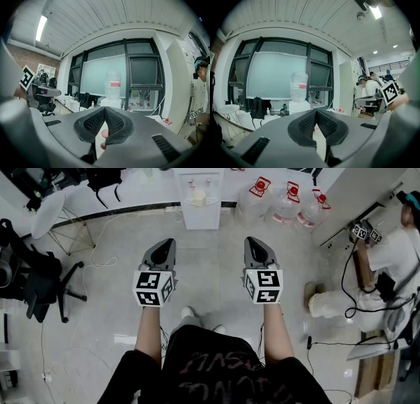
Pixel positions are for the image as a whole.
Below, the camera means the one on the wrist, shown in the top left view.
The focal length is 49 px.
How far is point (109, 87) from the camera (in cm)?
74.1
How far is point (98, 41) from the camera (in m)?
1.469
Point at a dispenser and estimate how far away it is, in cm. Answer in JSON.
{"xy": [111, 102], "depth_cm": 67.6}
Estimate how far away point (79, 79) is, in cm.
182.1
